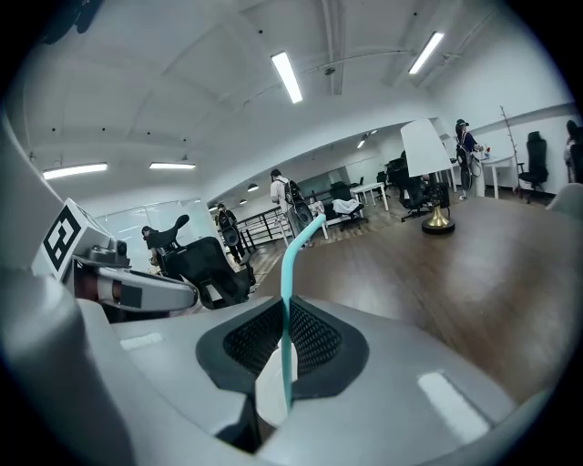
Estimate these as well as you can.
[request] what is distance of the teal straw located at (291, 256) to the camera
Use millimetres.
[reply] 105 millimetres
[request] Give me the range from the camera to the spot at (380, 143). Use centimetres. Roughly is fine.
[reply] 406 centimetres
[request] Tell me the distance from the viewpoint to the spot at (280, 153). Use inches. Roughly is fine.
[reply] 138 inches
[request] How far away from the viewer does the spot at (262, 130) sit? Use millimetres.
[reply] 3399 millimetres
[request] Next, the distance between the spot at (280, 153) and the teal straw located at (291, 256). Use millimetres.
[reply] 4030 millimetres
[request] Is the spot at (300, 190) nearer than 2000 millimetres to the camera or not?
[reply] no
